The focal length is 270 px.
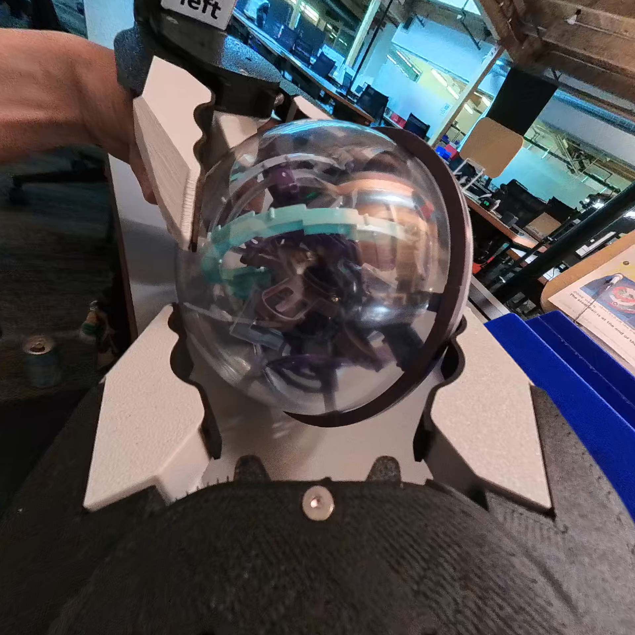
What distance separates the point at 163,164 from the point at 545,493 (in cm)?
14.3

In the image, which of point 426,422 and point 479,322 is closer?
point 426,422

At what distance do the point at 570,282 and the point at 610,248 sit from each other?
0.073 meters

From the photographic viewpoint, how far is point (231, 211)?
10.3 centimetres

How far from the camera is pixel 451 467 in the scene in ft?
0.207

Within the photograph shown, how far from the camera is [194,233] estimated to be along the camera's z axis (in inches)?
3.63

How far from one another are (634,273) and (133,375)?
0.607 metres

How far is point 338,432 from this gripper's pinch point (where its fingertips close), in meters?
0.114

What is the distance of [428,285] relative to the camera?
0.098 meters

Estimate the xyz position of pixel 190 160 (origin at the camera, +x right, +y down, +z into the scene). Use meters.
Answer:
(-0.046, -0.056, 0.095)

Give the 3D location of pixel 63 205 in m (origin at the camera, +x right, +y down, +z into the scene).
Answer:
(-1.086, -0.478, 1.137)

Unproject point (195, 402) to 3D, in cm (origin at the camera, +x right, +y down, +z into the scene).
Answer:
(-3.3, 2.3, 7.3)

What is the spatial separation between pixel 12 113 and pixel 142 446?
0.220 meters

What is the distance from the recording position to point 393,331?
9.9cm

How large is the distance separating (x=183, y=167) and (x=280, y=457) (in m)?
0.163

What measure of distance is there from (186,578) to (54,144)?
0.257 m

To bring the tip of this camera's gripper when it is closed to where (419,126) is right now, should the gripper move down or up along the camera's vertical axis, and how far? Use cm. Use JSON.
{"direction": "up", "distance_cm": 279.7}

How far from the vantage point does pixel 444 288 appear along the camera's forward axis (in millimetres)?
99

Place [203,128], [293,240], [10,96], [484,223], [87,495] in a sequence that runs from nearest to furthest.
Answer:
[87,495]
[293,240]
[203,128]
[10,96]
[484,223]

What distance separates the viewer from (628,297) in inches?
15.09

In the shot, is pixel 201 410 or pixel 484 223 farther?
pixel 484 223

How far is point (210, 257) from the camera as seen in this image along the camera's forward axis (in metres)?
0.102

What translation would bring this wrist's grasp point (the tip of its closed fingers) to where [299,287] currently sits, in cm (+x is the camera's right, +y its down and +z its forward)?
(-0.7, 0.3, -5.5)

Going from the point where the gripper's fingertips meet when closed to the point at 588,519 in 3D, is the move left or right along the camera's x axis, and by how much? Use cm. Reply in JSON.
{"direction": "right", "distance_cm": 5.2}

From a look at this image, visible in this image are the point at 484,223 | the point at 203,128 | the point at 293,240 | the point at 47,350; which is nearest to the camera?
the point at 293,240

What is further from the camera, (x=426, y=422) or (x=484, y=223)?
(x=484, y=223)

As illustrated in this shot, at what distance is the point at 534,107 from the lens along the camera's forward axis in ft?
4.719
